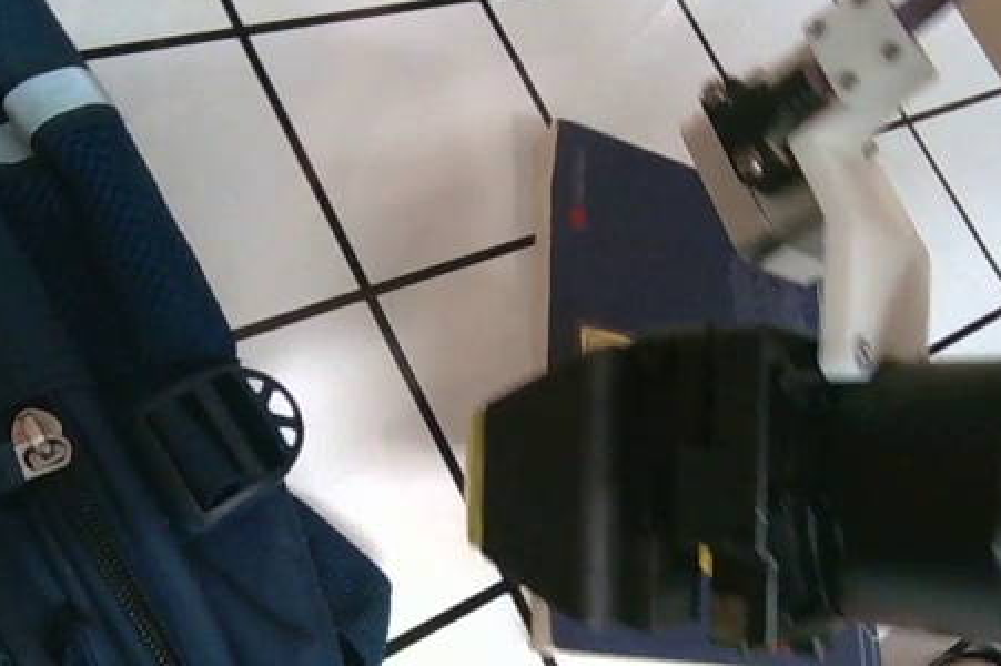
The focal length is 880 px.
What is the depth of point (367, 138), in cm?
29.6
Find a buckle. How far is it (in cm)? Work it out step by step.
Position in the image: (218, 434)
Opposite edges: (185, 380), (256, 495)
Apparent size = √((256 - 185)² + (495 - 380)²) = 135 px
Physical size ≈ 3.2 cm
Depth = focal length × physical size / apparent size = 880 × 3.2 / 135 = 20.9 cm
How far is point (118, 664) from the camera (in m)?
0.183
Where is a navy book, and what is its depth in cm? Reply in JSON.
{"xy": [642, 260], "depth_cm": 31.7}
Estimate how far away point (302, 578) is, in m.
0.215
